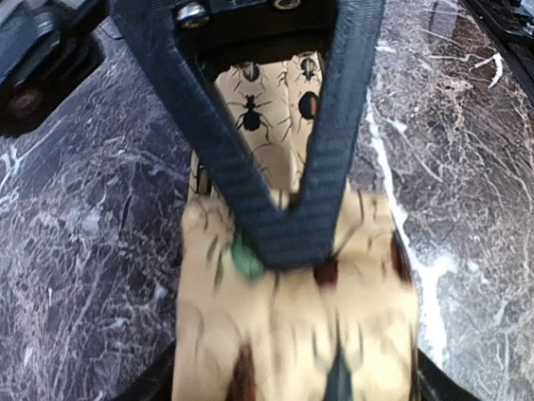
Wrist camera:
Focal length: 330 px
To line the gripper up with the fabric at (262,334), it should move 0.6cm to the left and 3.3cm up.
